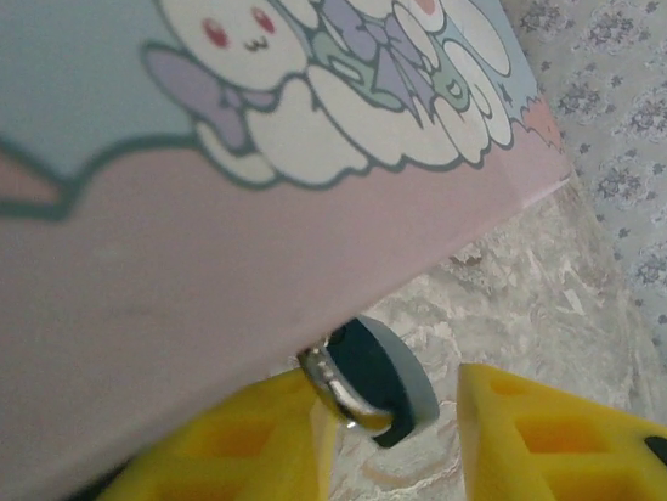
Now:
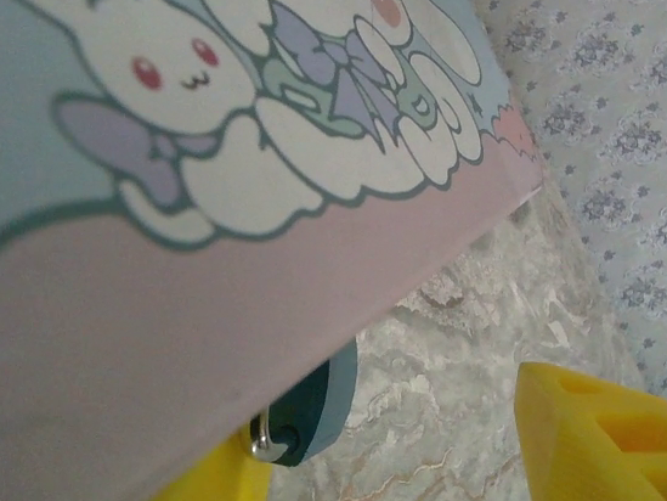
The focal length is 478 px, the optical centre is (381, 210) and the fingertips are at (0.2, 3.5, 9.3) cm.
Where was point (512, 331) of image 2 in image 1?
[528, 294]
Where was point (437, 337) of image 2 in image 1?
[458, 290]
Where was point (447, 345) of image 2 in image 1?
[467, 299]
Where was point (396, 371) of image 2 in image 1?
[421, 316]
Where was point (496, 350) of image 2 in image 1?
[513, 309]
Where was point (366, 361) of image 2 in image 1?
[394, 304]
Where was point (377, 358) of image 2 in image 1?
[403, 302]
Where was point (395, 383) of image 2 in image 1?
[420, 326]
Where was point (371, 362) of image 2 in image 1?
[398, 306]
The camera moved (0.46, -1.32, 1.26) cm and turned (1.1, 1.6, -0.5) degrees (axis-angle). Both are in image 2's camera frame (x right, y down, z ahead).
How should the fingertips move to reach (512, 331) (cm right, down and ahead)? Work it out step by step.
Same point in image 1: (528, 294)
Lens distortion: small
With the camera's turn undone = (528, 294) rotated by (-1.1, -1.6, 0.5) degrees = (513, 304)
Disparity in y = 304 - 331 = -27 px
Pixels from centre = 304 - 210 = 94 px
Depth = (focal length · move down - pixels from centre · move ahead) / disparity = (478 · (-1.32) - 94 · 1.26) / (-27) = (-630.96 - 118.44) / (-27) = -749.4 / (-27) = 27.8 cm
Right of the camera = (x - centre x) · depth / focal length = (512 - 381) · 27.8 / 478 = 7.6 cm
Down from the camera = (y - centre y) · depth / focal length = (331 - 210) · 27.8 / 478 = 7.0 cm
Offset = (right, down, depth) - fingertips = (7.6, 7.0, 27.8) - (0.2, 3.5, 9.3) = (7.4, 3.5, 18.5) cm
Between the fingers? no
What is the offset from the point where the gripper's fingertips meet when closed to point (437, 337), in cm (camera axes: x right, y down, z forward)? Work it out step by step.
Same point in image 1: (458, 290)
Lens distortion: small
With the camera's turn undone = (458, 290) rotated by (-1.1, -1.6, 0.5) degrees = (444, 300)
Disparity in y = 300 - 337 = -37 px
Pixels from centre = 300 - 210 = 90 px
Depth = (focal length · move down - pixels from centre · move ahead) / disparity = (478 · (-1.32) - 90 · 1.26) / (-37) = (-630.96 - 113.4) / (-37) = -744.36 / (-37) = 20.1 cm
Right of the camera = (x - centre x) · depth / focal length = (437 - 381) · 20.1 / 478 = 2.4 cm
Down from the camera = (y - centre y) · depth / focal length = (337 - 210) · 20.1 / 478 = 5.3 cm
Offset = (right, down, depth) - fingertips = (2.4, 5.3, 20.1) - (0.2, 3.5, 9.3) = (2.2, 1.8, 10.8) cm
Between the fingers? no
